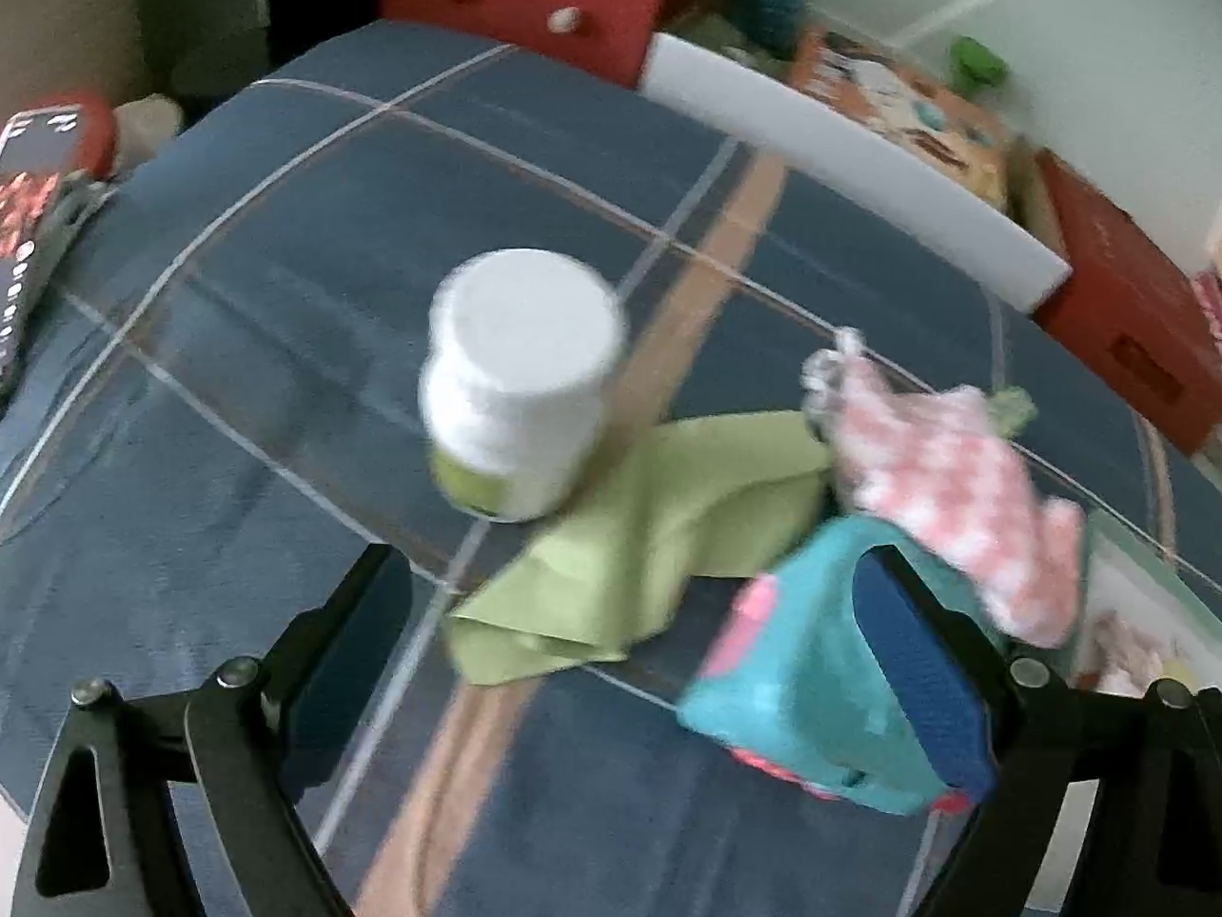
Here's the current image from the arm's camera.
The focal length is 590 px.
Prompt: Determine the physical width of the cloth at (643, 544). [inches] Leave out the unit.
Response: 2.3

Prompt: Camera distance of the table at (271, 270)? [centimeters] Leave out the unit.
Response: 24.7

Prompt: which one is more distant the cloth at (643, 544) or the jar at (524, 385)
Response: cloth

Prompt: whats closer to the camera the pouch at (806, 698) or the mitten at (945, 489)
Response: pouch

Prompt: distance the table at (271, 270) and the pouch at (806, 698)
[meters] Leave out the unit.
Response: 0.286

